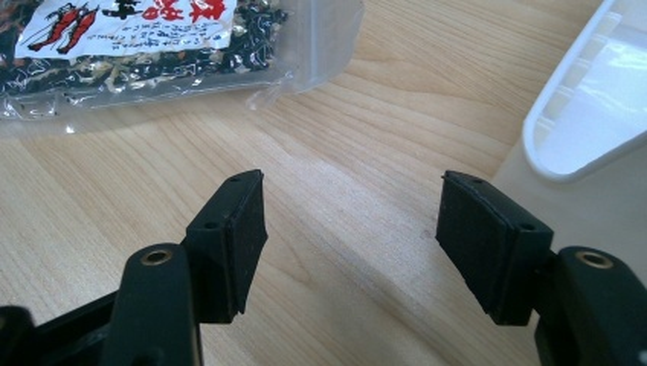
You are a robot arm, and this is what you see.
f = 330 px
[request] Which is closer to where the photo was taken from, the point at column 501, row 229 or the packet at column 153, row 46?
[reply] That's the point at column 501, row 229.
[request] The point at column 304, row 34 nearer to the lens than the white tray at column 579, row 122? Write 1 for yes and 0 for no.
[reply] 0
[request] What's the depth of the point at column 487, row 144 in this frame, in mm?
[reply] 165 millimetres, roughly.
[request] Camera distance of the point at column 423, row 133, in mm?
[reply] I'd estimate 168 millimetres.
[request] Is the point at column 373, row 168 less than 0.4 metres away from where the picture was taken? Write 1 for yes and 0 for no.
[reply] 1
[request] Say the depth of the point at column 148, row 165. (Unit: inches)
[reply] The camera is 6.3 inches from the point at column 148, row 165.
